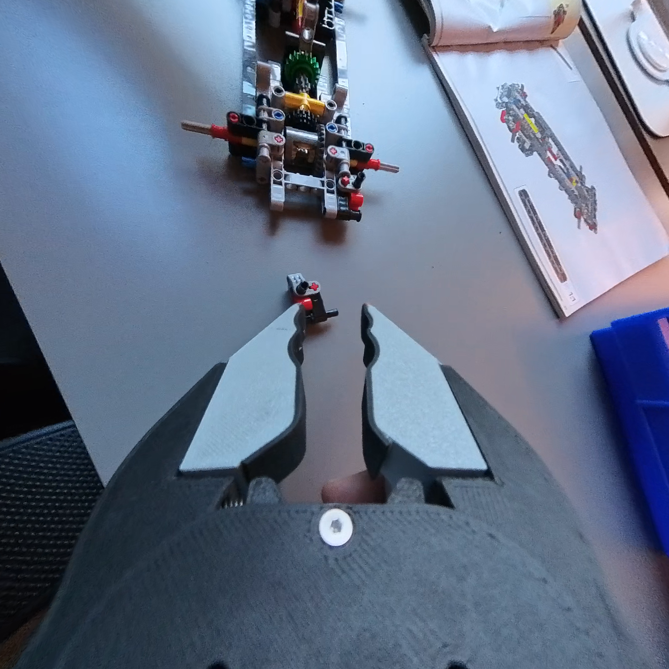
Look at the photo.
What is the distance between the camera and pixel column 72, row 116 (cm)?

15.3 centimeters

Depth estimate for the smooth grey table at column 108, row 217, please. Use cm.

15.0 centimeters

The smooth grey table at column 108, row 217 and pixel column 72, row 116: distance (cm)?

6.0 centimeters

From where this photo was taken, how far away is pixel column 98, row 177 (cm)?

15.2 centimeters

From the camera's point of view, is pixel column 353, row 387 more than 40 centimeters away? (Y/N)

N

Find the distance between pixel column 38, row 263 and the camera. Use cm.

13.7 centimeters

